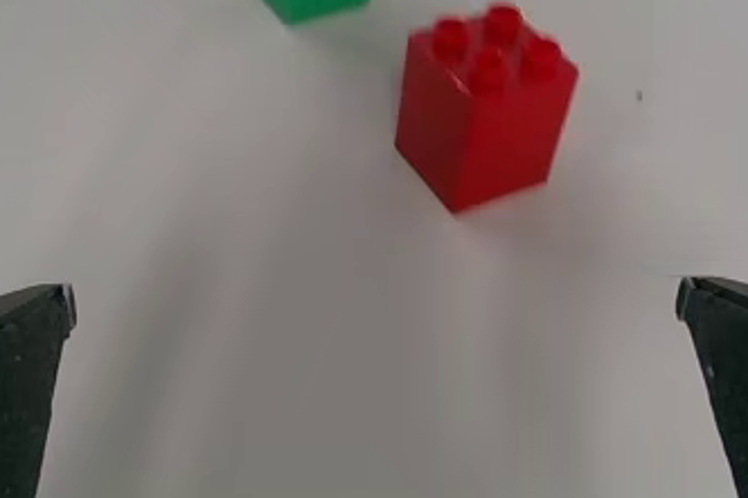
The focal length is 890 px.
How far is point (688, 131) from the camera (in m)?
0.260
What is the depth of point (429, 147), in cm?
23.2
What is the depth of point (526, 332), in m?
0.205
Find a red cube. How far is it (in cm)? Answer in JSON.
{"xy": [485, 95], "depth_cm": 20.9}
